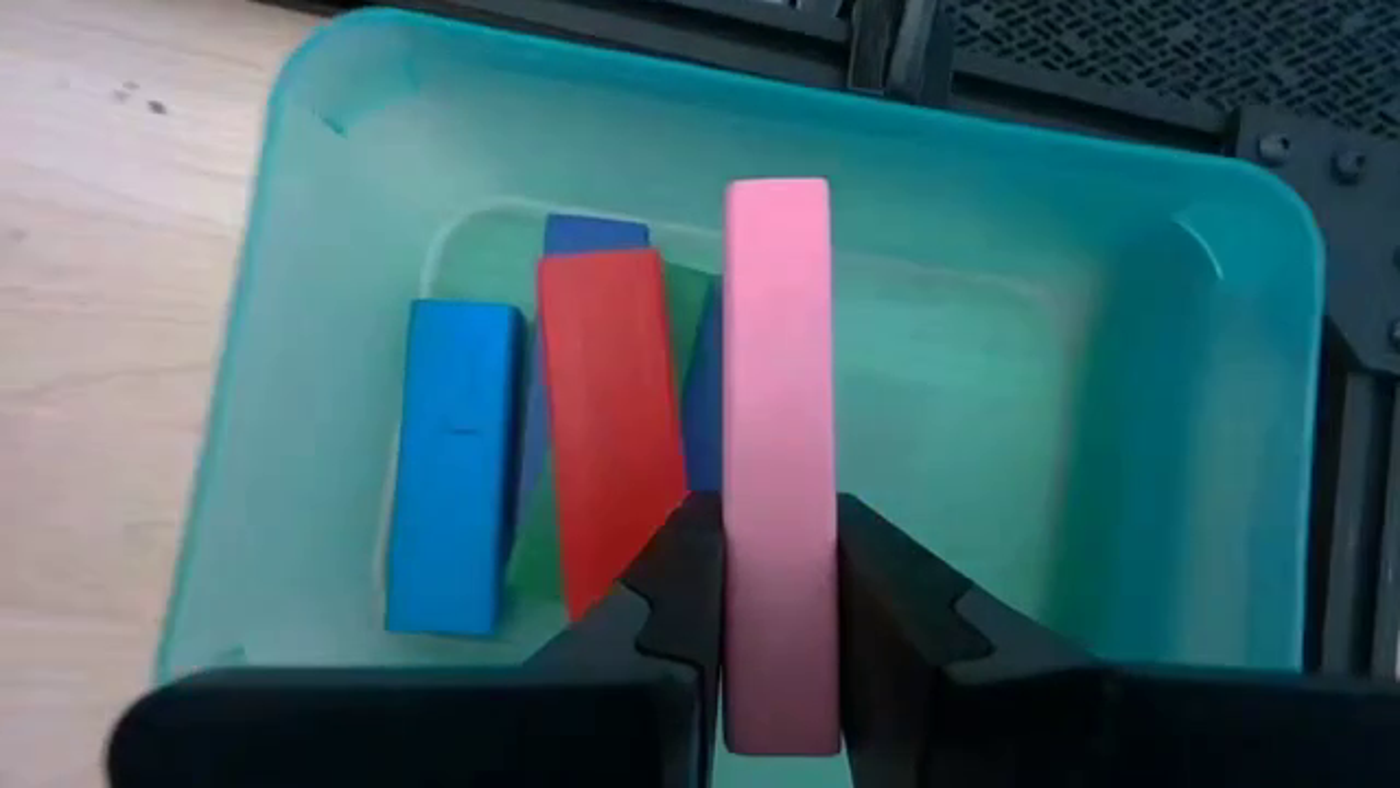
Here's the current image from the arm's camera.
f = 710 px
**Question:** Does sliding the long pink bar located at 779,416 across to the red bar located at 613,406 bring it closer to the camera or take it farther from the camera?
**Answer:** farther

**Question:** To reach the teal tray located at 1184,329, does the blue bar located at 456,465 need to go left or right, judging by the image?
**Answer:** right

**Question:** What displacement of the long pink bar located at 779,416, in camera-frame left/right, up/down and forward/back, would make it coincide with the teal tray located at 1184,329?
**Answer:** 9.7 cm right; 1.8 cm up; 6.6 cm forward

**Question:** Which way, left or right, should the red bar located at 613,406 be dragged across the image to reach the teal tray located at 1184,329?
**Answer:** right

**Question:** In terms of distance from the camera, is the blue bar located at 456,465 closer or farther than the long pink bar located at 779,416?
**Answer:** farther

**Question:** Which direction in the image, down or up, should the blue bar located at 456,465 be moved toward the teal tray located at 1184,329?
**Answer:** up

